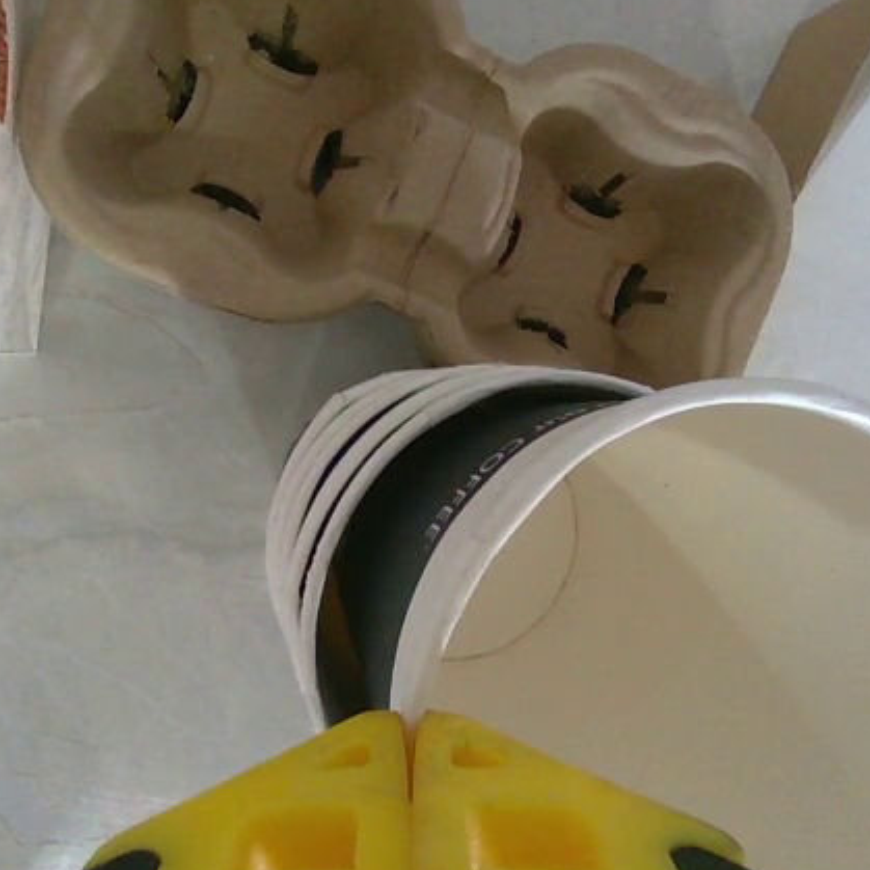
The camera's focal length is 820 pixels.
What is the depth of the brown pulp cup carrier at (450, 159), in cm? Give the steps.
True size ~ 21.8 cm
Endpoints: (24, 64), (789, 236)
Apparent size = sqrt((789 - 24)**2 + (236 - 64)**2) = 784 px
Depth = focal length * true size / apparent size = 820 * 21.8 / 784 = 22.8 cm
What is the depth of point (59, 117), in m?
0.202
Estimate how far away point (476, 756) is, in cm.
7.9
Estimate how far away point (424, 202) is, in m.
0.221
